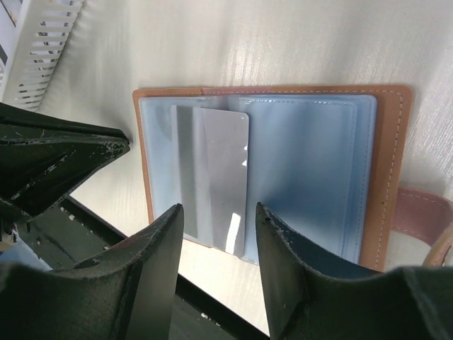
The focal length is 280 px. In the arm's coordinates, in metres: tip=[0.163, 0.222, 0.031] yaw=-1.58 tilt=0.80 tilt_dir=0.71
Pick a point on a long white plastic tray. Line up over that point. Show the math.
Long white plastic tray: pixel (39, 42)
Spot straight below the gripper: (237, 198)
Error right in the image ≈ -0.148 m
Error up in the image ≈ 0.092 m
Image right, in the arm's axes = (cos(yaw), sin(yaw)) = (cos(-1.58), sin(-1.58)) = (-0.009, -1.000)
Image up, in the arm's axes = (-sin(yaw), cos(yaw)) = (1.000, -0.009)
Move = error right * image right + error up * image up = -0.148 * (-0.009, -1.000) + 0.092 * (1.000, -0.009) = (0.093, 0.147) m
New position = tip + move = (0.163, 0.222) + (0.093, 0.147) = (0.256, 0.369) m
Distance to move = sqrt(0.093^2 + 0.147^2) = 0.174 m
Lined up already (within 0.02 m)? 0.174 >= 0.02, so no
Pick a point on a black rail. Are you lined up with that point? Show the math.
Black rail: pixel (205, 313)
Spot straight below the gripper: (237, 198)
Error right in the image ≈ -0.032 m
Error up in the image ≈ -0.110 m
Image right, in the arm's axes = (cos(yaw), sin(yaw)) = (cos(-1.58), sin(-1.58)) = (-0.009, -1.000)
Image up, in the arm's axes = (-sin(yaw), cos(yaw)) = (1.000, -0.009)
Move = error right * image right + error up * image up = -0.032 * (-0.009, -1.000) + (-0.110) * (1.000, -0.009) = (-0.110, 0.033) m
New position = tip + move = (0.163, 0.222) + (-0.110, 0.033) = (0.053, 0.255) m
Distance to move = sqrt((-0.110)^2 + 0.033^2) = 0.115 m
Lined up (within 0.02 m)? 0.115 >= 0.02, so no
